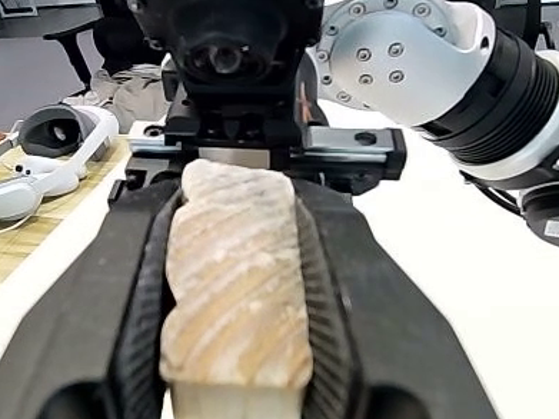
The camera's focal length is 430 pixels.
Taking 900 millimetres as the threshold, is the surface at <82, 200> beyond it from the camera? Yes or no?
no
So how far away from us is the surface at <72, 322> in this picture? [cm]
5.6 centimetres
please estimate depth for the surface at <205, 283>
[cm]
6.8 centimetres
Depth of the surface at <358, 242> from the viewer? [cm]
7.2 centimetres
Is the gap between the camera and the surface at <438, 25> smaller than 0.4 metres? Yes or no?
yes
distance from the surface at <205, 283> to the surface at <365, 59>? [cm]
15.3 centimetres
